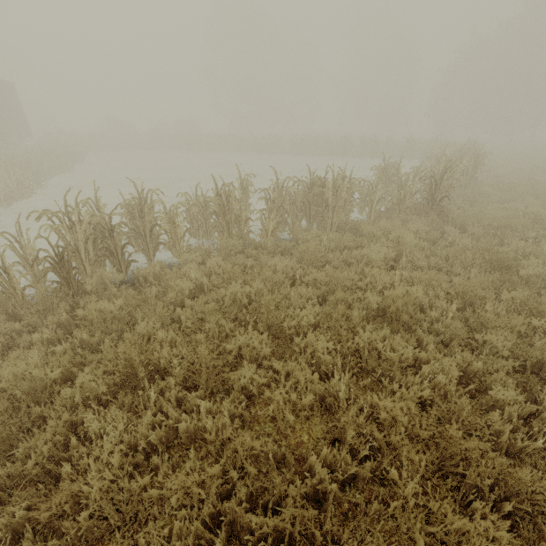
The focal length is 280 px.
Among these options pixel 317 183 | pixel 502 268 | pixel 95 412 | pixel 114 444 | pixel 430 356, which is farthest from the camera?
pixel 317 183

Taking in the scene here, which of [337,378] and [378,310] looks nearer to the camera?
[337,378]

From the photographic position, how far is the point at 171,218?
249 inches

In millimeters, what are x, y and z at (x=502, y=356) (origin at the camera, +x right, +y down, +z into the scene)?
(3266, 1191, 4004)

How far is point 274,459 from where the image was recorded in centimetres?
298

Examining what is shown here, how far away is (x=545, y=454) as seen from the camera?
2904 mm

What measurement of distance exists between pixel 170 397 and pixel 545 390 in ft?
14.5

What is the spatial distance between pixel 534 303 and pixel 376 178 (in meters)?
5.60

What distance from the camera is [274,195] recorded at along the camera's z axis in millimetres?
8122

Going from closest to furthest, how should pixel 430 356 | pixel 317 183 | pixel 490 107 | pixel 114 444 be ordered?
pixel 114 444 < pixel 430 356 < pixel 317 183 < pixel 490 107

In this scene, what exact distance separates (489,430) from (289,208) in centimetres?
694

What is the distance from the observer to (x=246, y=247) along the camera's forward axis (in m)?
7.07

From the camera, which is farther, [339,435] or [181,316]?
[181,316]

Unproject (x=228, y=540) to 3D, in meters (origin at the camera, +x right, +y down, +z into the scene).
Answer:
(-0.37, 2.26, 2.41)

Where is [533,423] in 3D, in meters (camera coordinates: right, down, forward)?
(2.87, 1.66, 3.11)

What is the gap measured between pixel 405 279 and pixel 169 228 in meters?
5.23

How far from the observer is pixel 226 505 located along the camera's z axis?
2385 millimetres

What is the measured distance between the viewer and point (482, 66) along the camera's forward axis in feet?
109

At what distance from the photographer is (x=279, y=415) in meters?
3.13

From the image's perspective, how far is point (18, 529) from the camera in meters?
2.43

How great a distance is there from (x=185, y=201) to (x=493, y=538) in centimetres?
817

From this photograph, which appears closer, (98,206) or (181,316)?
(181,316)
